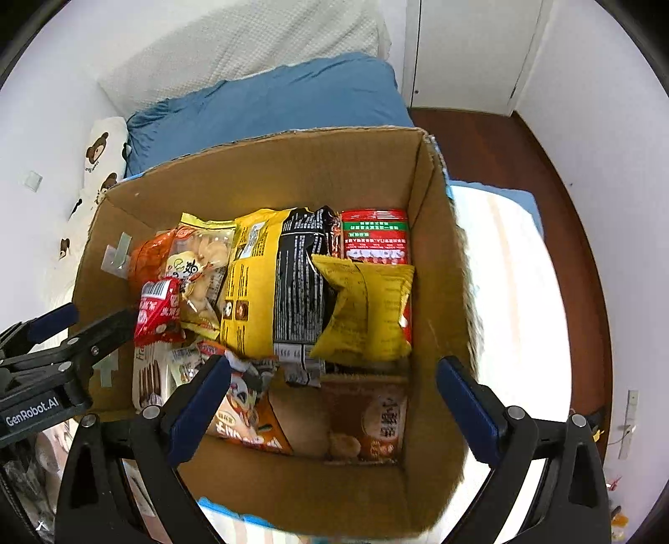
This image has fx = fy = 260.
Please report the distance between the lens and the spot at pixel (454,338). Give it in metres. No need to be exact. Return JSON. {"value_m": 0.13}
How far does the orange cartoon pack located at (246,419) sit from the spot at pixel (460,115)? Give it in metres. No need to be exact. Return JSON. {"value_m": 1.94}
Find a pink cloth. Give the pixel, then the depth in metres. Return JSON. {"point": null, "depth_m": null}
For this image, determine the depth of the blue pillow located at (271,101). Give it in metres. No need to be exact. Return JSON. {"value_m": 0.83}
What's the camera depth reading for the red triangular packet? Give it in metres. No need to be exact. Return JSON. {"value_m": 0.18}
